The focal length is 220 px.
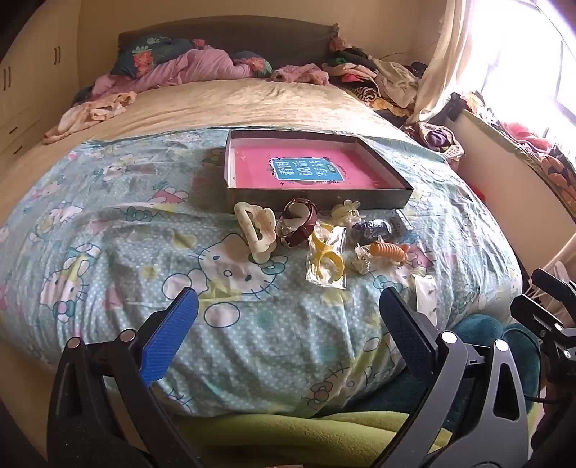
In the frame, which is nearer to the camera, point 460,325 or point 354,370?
point 354,370

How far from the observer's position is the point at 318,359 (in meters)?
0.19

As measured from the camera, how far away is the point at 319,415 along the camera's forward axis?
0.19m

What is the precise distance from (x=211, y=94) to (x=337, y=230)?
944 millimetres

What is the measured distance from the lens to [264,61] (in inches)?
49.27

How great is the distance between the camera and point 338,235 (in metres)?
0.26

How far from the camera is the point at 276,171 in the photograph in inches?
14.59

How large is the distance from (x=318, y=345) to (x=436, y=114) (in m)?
2.05

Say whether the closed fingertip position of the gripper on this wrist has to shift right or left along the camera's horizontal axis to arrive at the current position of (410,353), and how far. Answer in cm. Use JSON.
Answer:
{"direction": "right", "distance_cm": 5.0}

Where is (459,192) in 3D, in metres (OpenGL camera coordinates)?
(0.440, 0.095, -0.436)

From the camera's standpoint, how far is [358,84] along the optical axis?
4.610 feet

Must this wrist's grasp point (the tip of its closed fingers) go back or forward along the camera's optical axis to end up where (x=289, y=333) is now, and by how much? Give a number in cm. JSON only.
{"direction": "forward", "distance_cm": 6.4}

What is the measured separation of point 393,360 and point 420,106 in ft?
6.20

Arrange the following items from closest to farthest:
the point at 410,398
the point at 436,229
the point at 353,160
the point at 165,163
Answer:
the point at 410,398 → the point at 436,229 → the point at 165,163 → the point at 353,160

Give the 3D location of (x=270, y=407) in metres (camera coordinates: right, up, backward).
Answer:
(-0.017, -0.183, -0.174)

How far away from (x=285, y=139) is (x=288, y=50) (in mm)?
1783

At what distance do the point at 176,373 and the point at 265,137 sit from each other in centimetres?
43.6

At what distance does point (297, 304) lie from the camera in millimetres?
214

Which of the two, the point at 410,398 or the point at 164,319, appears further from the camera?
the point at 410,398

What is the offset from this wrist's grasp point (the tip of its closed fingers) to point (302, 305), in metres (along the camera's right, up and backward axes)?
(0.015, -0.041, -0.082)

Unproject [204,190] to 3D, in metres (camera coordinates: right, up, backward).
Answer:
(-0.126, 0.059, -0.316)

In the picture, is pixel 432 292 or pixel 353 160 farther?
pixel 353 160

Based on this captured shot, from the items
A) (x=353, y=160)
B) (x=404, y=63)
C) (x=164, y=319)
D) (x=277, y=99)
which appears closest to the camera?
(x=164, y=319)

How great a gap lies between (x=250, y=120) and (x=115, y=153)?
15.25 inches

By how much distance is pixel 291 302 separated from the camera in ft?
0.70

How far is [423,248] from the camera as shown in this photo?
286 millimetres

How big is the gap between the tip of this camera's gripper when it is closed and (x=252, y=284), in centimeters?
10.0
